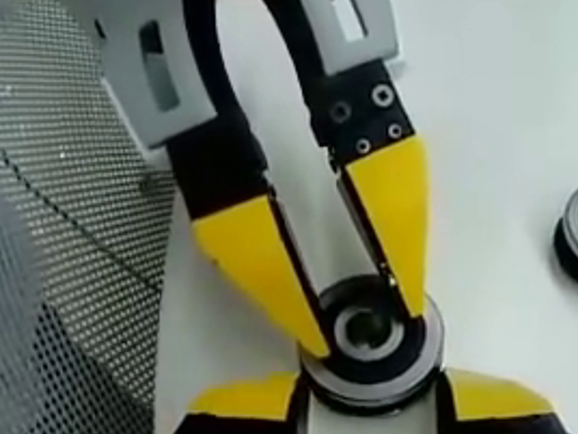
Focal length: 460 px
Work out how far the wheel at column 374, row 344 is from the camera's viewpoint. Tell me briefly. Somewhere near 12 centimetres.
Is the spot at column 277, row 229 at a shallower depth than the spot at column 447, row 11? Yes.
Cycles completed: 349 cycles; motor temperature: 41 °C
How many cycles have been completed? 349 cycles have been completed.
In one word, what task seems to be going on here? Assembly
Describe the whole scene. A robot gripper with yellow-tipped fingers reaches down to a round metal and black part with a hole in its middle. Two more yellow fingertips at the bottom of the view sit on either side of the part. The background is a plain white surface, with grey mesh on the left and part of another round object at the right edge.
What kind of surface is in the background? A plain white surface
